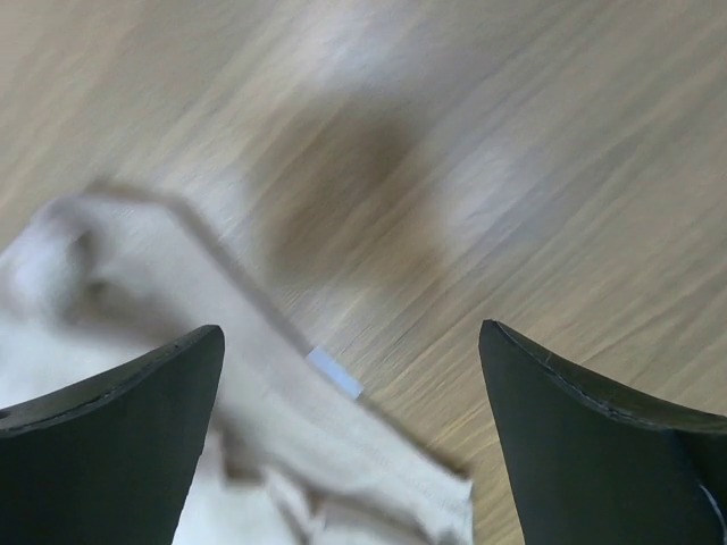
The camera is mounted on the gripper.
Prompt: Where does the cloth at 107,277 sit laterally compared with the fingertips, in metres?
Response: 0.097 m to the left.

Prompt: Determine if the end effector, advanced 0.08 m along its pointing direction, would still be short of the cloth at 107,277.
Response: No.

